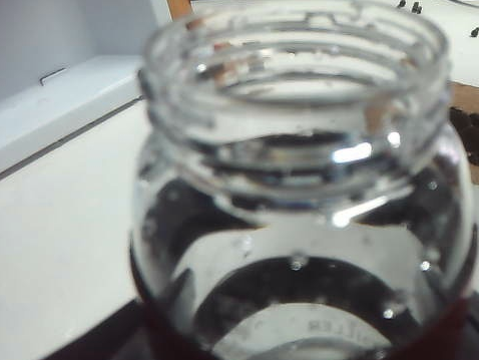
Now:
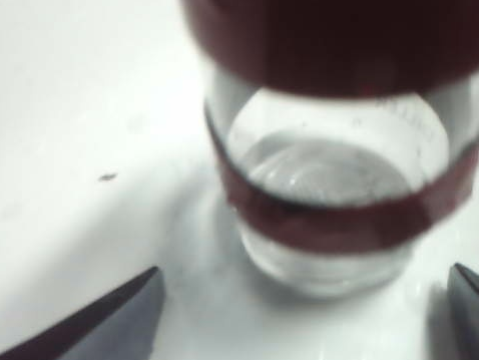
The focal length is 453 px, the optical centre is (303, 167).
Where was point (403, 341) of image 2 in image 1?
out of view
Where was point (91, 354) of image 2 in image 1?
out of view
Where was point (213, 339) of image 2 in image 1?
out of view
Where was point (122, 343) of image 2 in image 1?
out of view
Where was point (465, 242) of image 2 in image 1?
out of view
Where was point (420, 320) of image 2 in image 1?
out of view
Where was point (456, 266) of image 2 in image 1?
out of view
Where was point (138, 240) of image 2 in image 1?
out of view
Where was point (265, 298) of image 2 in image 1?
out of view
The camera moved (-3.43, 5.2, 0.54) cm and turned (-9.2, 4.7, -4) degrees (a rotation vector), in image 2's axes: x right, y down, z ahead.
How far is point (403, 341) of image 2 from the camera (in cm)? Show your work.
Match in image 1: out of view, so can't triangulate
Depth ≈ 12.2 cm
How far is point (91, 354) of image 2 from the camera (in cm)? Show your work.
Match in image 1: out of view, so can't triangulate
Depth ≈ 7.8 cm
